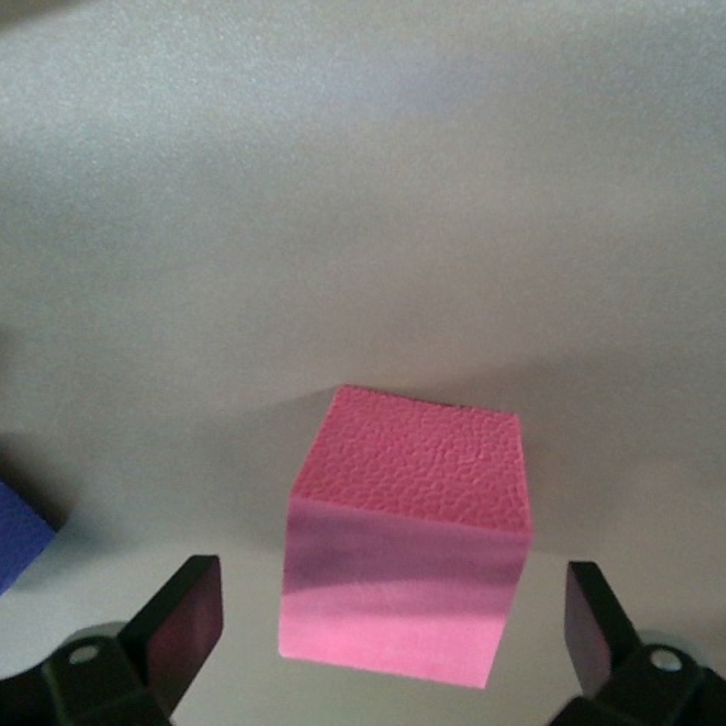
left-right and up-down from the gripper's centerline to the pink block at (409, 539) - 5 mm to the right and 22 mm up.
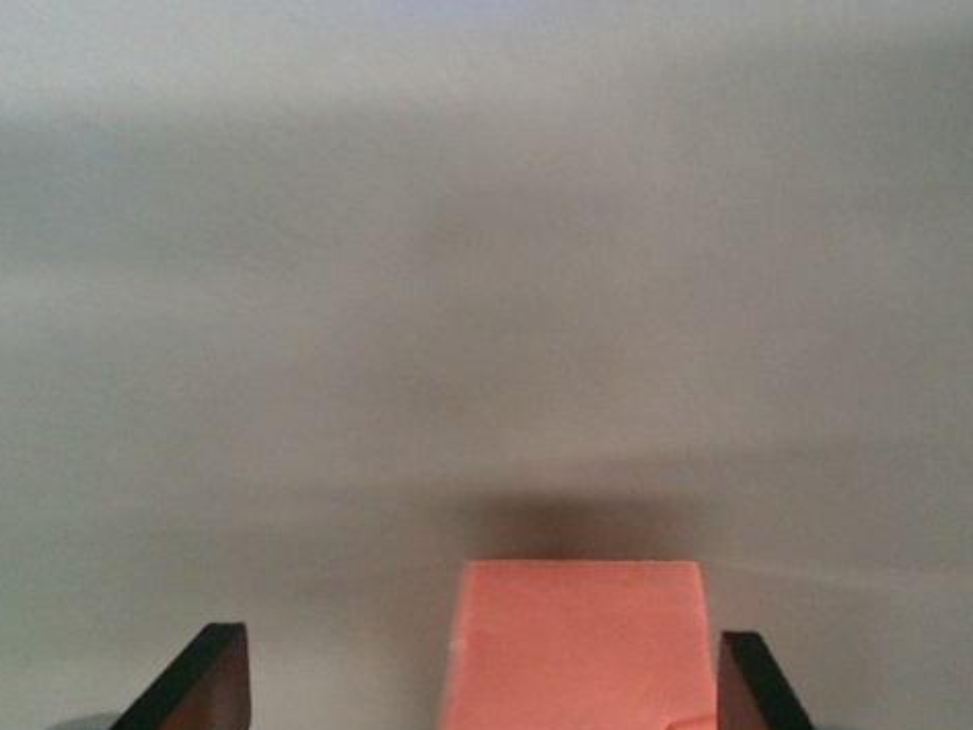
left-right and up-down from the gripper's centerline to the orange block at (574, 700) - 19 mm to the right and 8 mm down.
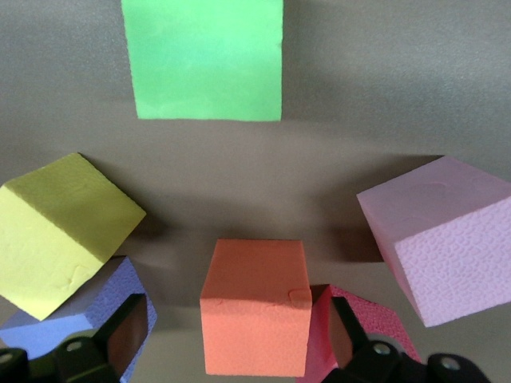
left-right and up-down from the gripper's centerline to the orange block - 9 mm to the right and 4 mm up.
